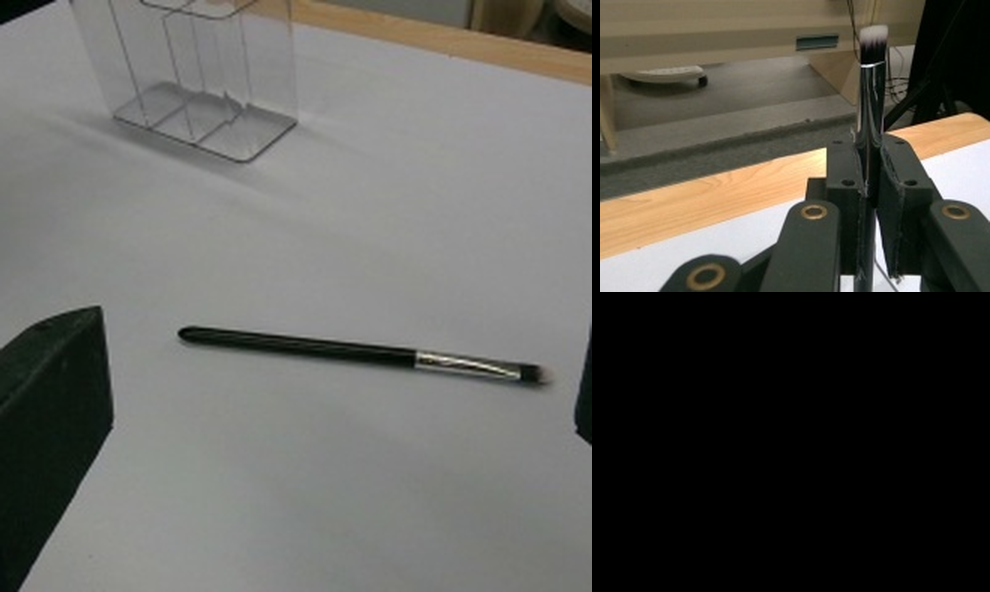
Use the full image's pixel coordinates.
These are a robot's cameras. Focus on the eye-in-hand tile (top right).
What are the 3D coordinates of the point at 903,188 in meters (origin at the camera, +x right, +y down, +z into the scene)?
(0.026, 0.010, 0.076)

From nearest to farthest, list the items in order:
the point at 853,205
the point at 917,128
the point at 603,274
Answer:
1. the point at 853,205
2. the point at 603,274
3. the point at 917,128

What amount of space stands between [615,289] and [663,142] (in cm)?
124.4

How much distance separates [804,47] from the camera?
1.489m

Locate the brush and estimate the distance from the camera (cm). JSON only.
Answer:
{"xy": [872, 89], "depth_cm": 8.6}

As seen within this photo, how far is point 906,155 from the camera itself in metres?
0.092

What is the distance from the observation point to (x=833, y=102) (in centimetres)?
180.9

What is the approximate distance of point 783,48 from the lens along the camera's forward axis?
1454 millimetres

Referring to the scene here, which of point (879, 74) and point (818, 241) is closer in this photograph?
point (818, 241)

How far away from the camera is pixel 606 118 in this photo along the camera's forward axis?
4.377ft

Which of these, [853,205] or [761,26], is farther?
[761,26]

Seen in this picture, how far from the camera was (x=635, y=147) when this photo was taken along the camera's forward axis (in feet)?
4.707

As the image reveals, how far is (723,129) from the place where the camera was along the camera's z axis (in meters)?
1.557

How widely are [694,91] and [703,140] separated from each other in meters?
0.436

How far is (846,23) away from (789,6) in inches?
11.94

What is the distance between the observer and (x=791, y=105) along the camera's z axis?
5.755 ft

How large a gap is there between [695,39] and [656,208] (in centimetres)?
103.2

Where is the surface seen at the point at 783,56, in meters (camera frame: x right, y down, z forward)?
(-0.047, -0.406, 1.478)
